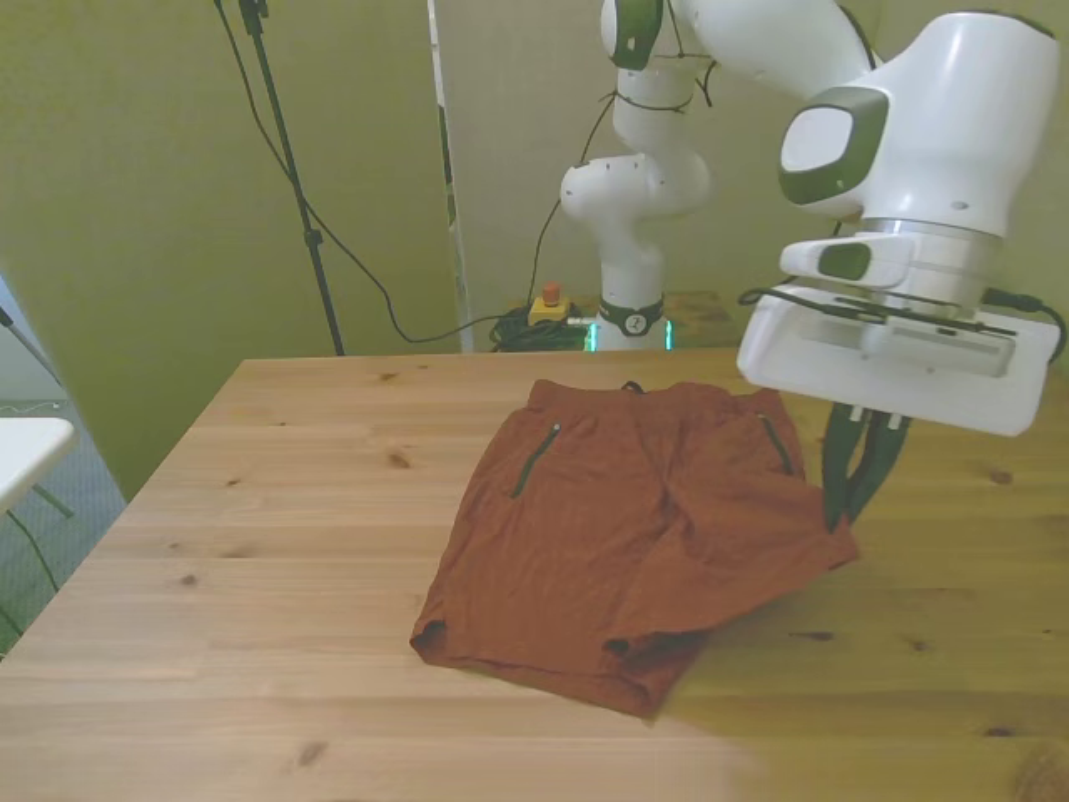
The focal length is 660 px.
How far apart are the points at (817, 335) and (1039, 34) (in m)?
0.21
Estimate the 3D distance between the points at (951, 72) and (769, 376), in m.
0.21
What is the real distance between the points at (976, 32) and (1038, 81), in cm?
4.6
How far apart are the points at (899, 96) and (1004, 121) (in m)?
0.07
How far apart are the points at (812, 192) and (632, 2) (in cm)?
38.9
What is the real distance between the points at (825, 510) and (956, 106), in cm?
27.6
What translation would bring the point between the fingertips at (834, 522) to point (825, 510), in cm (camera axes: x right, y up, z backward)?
-0.9, 1.0, 0.7
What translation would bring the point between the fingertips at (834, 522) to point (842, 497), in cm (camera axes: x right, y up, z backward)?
-0.1, 2.1, 1.6
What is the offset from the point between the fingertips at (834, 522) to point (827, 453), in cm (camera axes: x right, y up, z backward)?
-0.7, 5.2, 0.5
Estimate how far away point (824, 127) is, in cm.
46.5
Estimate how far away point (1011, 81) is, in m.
0.38
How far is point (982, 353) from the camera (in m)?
0.44
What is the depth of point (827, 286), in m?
0.43
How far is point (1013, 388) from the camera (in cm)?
43.9
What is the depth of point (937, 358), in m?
0.45
